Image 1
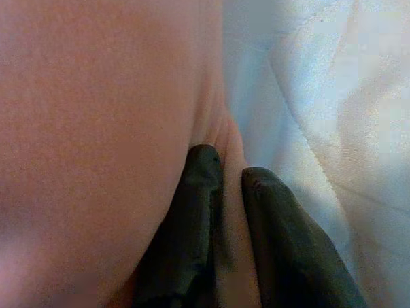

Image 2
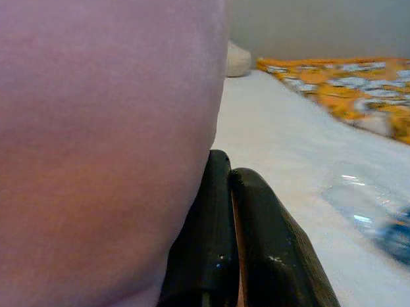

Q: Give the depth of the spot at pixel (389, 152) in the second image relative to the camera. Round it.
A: The depth of the spot at pixel (389, 152) in the second image is 0.49 m.
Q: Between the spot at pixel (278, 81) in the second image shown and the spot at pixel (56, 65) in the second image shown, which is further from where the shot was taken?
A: Comparing the spot at pixel (56, 65) in the second image shown with the spot at pixel (278, 81) in the second image shown, the object at greater depth is the spot at pixel (278, 81) in the second image shown.
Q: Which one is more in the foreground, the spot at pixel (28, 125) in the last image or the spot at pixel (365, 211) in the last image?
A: Of the spot at pixel (28, 125) in the last image and the spot at pixel (365, 211) in the last image, the camera is closer to the spot at pixel (28, 125) in the last image.
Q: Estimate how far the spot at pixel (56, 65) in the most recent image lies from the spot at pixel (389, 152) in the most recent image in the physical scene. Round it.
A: Between the spot at pixel (389, 152) in the most recent image and the spot at pixel (56, 65) in the most recent image, the distance is 0.57 m.
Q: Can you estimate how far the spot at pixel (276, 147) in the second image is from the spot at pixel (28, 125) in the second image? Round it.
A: The spot at pixel (28, 125) in the second image and the spot at pixel (276, 147) in the second image are 0.49 m apart.
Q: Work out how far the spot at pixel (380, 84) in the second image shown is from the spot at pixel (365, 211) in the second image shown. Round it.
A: Straight-line distance, the spot at pixel (380, 84) in the second image shown to the spot at pixel (365, 211) in the second image shown: 0.70 m.
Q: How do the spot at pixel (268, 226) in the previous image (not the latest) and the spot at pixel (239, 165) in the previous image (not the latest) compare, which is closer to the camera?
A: For the spot at pixel (268, 226) in the previous image (not the latest) versus the spot at pixel (239, 165) in the previous image (not the latest), closer to the camera is the spot at pixel (268, 226) in the previous image (not the latest).
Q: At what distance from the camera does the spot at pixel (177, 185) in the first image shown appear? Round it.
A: Seen from the camera, the spot at pixel (177, 185) in the first image shown lies at a depth of 0.07 m.
